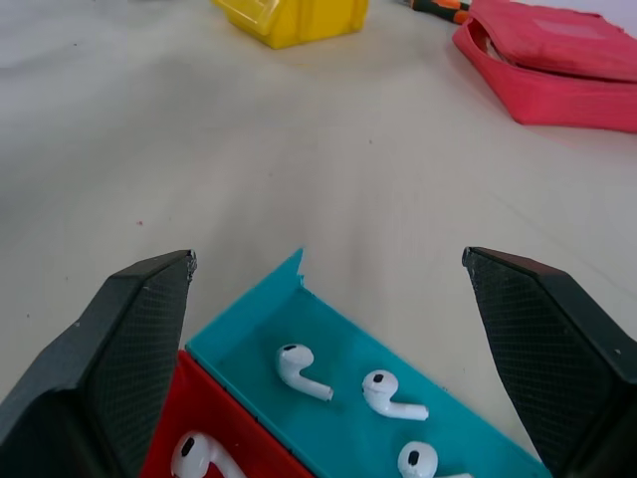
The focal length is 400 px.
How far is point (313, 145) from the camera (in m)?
0.315
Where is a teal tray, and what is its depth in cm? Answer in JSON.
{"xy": [341, 440], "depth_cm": 16.5}
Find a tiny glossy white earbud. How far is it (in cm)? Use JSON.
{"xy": [379, 383], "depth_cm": 17.4}
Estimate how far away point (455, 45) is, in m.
0.513
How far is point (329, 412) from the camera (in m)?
0.173
